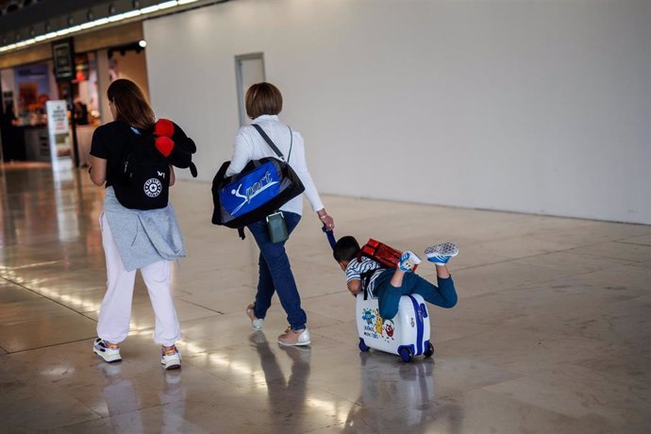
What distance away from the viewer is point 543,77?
31.9 feet

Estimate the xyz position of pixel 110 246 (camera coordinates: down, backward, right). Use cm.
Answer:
(16, -479, -118)

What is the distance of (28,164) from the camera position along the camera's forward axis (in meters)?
26.0

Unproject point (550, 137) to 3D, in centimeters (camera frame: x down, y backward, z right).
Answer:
(-89, -975, 251)

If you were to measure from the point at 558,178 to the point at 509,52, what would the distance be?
158cm

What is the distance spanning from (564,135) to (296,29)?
5.67m

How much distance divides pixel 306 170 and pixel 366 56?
745 cm

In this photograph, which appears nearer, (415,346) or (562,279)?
(415,346)

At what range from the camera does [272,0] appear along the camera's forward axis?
47.1ft

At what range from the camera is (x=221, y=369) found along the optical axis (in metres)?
4.77

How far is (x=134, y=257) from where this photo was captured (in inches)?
185

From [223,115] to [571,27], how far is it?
8.31m

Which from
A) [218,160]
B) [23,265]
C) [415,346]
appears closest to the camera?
[415,346]

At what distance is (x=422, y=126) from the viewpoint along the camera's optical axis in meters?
11.5

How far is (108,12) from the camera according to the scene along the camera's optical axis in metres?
16.3

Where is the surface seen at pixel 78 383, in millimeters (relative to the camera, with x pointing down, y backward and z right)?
(888, -4656, -1316)

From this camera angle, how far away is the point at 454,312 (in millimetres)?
5711

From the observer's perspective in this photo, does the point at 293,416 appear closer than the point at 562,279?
Yes

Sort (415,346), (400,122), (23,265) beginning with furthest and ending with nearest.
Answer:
(400,122) > (23,265) > (415,346)

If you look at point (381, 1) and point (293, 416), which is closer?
point (293, 416)

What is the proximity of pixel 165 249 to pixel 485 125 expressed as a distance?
6.56m

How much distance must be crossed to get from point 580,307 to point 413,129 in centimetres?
629

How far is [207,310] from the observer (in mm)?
6227
